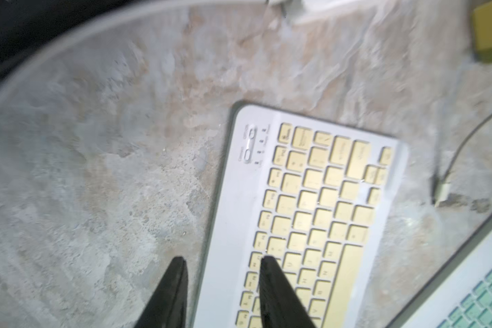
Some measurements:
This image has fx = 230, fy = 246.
lateral correction for the yellow wireless keyboard near 317,213: right
the yellow wireless keyboard near 317,213 depth estimate: 7.8 in
